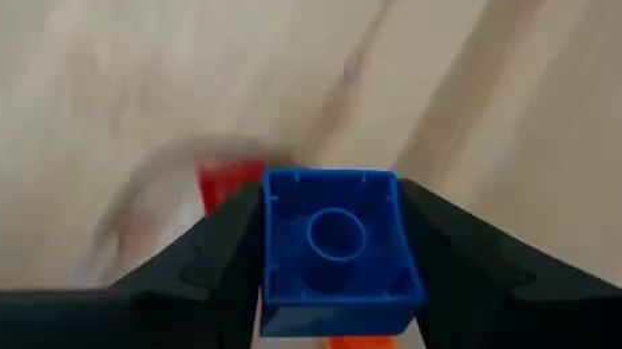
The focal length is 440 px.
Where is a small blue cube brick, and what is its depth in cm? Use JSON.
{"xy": [340, 285], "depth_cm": 8.5}
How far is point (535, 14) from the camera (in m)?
0.223
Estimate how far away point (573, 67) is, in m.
0.226
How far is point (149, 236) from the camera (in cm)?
22.3
